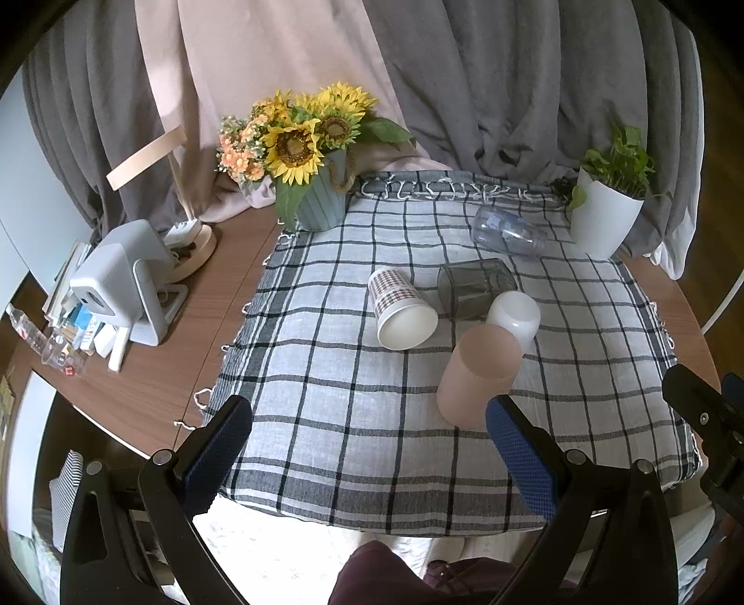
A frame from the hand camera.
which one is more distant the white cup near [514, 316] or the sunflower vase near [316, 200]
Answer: sunflower vase
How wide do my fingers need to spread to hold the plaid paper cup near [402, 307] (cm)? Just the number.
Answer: 6.1
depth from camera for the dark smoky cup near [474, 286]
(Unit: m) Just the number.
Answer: 0.395
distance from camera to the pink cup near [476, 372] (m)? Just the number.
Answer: 0.213
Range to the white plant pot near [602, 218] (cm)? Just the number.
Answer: 35.6
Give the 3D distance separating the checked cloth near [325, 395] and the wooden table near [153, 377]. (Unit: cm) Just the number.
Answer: 30.9
